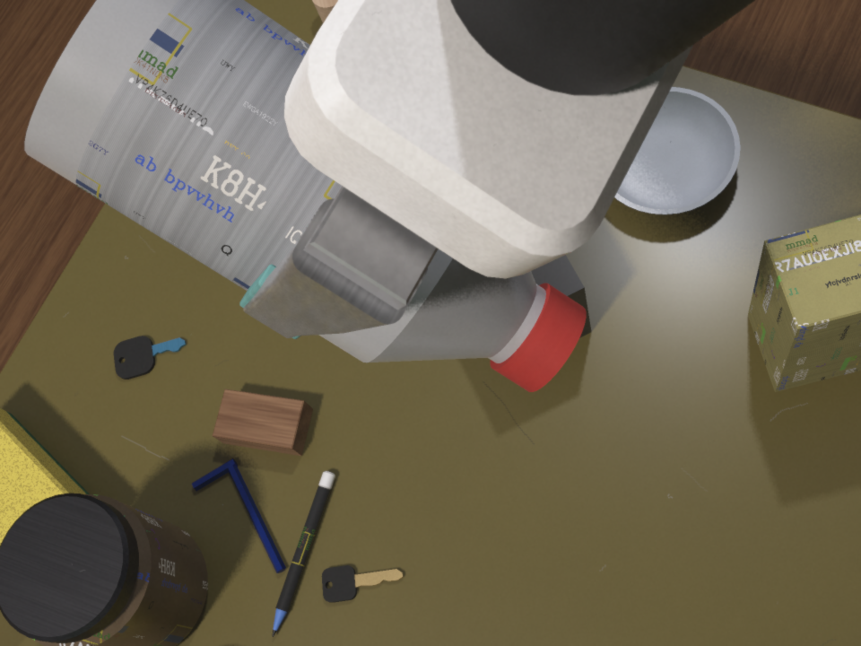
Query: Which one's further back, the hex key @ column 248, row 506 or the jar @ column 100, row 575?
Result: hex key
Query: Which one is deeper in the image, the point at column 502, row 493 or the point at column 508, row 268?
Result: point at column 502, row 493
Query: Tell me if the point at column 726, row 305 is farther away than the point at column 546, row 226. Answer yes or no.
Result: yes
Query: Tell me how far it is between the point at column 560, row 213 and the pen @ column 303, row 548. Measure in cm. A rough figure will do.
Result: 46
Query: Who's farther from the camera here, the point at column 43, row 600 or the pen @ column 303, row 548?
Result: pen @ column 303, row 548
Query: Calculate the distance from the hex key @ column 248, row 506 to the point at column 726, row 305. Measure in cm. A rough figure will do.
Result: 29
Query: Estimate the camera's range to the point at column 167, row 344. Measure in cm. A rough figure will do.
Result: 65
